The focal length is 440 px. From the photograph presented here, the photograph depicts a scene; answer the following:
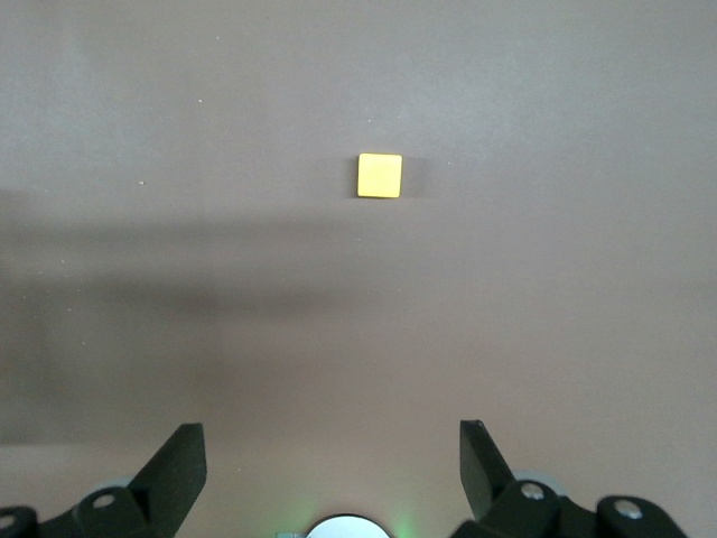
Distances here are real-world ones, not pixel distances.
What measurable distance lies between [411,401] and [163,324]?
0.379 m

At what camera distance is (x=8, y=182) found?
57.4 centimetres

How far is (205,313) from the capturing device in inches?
24.19

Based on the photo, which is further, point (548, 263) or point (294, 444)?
point (294, 444)

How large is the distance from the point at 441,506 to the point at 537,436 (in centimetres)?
18.8

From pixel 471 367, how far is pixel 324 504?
32.6 centimetres

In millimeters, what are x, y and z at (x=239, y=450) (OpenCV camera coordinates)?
(-189, 278, 669)

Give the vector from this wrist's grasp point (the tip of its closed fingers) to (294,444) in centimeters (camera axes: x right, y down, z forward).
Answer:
(-9.2, 20.7, 50.0)

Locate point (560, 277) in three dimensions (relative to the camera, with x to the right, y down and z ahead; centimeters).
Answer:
(27.2, 0.9, 58.8)

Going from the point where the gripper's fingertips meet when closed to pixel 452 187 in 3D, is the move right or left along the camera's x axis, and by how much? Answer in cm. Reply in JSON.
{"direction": "right", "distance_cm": 12.8}

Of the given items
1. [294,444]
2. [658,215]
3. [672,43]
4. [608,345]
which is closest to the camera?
[672,43]

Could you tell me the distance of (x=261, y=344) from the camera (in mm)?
624

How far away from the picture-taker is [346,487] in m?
0.679

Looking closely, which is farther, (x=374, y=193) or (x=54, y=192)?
(x=54, y=192)

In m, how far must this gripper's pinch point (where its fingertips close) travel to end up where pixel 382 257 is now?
0.433

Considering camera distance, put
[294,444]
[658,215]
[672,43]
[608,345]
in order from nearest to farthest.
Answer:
1. [672,43]
2. [658,215]
3. [608,345]
4. [294,444]

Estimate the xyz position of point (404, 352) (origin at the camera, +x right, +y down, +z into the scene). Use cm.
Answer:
(6.2, 11.7, 62.2)

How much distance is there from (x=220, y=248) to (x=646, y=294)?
23.17 inches

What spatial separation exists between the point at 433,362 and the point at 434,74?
0.385 metres

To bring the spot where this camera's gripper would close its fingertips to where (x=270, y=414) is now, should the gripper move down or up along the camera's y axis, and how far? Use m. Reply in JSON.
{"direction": "down", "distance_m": 0.156}

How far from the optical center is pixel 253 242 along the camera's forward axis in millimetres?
588

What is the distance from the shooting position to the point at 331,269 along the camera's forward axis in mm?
595

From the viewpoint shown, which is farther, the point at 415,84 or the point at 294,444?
the point at 294,444

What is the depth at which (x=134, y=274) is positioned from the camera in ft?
1.977

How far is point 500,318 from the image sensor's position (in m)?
0.606

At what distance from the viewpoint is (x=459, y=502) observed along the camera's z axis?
68.0cm

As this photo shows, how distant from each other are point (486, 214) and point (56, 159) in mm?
571
